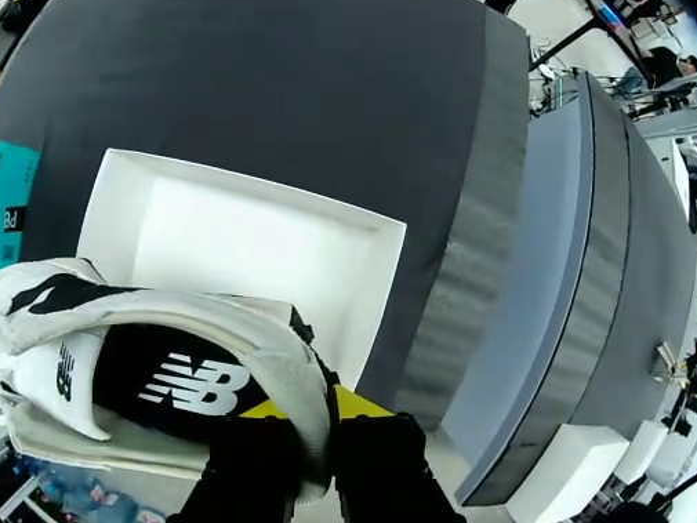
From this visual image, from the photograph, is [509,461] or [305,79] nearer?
[305,79]

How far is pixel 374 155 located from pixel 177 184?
31.5 cm

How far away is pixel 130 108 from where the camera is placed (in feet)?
1.21

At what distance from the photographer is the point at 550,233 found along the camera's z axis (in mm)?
527

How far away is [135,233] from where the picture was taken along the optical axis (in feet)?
1.23

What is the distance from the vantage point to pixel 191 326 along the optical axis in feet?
0.28

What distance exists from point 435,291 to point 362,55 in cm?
42.5

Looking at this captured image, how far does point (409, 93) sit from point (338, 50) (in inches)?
5.69

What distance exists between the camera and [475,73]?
450mm

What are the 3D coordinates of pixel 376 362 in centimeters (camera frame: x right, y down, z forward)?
(4.6, 16.0, 44.7)

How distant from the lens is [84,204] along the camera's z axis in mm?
368

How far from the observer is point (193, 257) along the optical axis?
0.40 metres

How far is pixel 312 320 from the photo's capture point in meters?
0.43

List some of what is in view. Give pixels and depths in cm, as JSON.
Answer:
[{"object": "shoe", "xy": [140, 318], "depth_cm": 8.1}, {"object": "white shoebox", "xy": [239, 233], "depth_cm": 41.2}]

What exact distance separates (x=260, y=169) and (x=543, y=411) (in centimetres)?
80.1

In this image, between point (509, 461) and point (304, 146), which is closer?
point (304, 146)

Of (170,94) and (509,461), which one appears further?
(509,461)

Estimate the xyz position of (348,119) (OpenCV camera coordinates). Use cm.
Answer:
(0.4, -22.5, 42.4)
